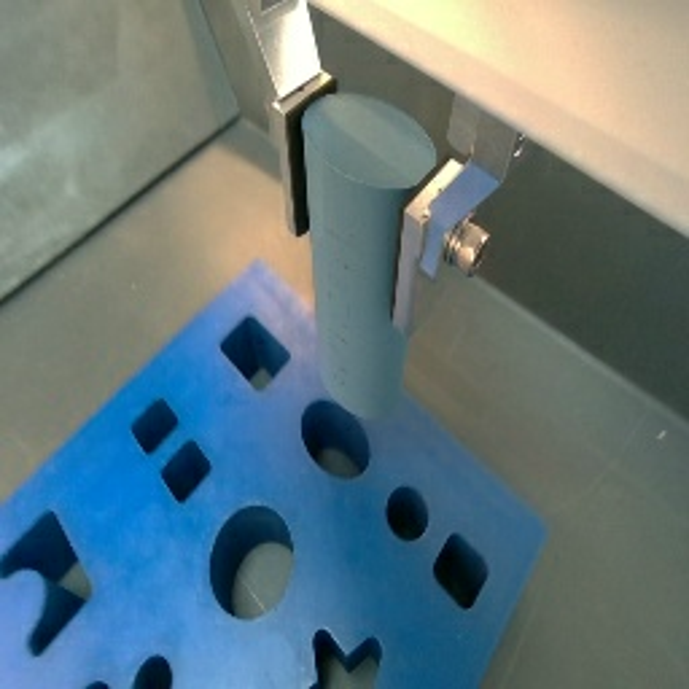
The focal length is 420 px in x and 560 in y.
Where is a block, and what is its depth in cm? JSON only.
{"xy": [162, 579], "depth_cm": 21.3}
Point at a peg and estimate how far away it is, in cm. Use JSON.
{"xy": [351, 257], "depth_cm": 13.3}
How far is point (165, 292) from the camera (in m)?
0.372
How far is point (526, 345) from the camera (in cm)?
33.2
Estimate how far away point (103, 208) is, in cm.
41.3
